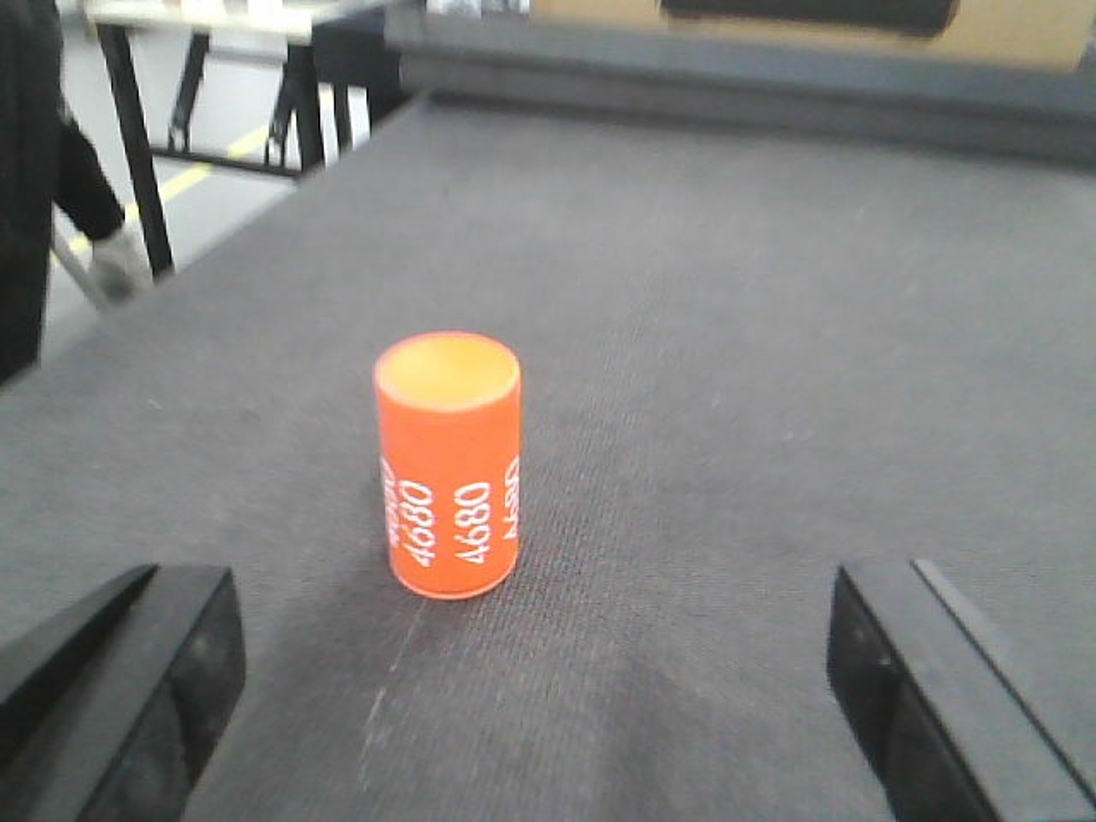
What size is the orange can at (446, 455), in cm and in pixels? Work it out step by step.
Physical span ≈ 8.5 cm
Edges: (446, 333), (446, 598)
Span in the image = 598 - 333 = 265 px
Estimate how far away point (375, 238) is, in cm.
50.2
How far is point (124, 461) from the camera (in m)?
0.32
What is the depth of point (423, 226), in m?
0.52
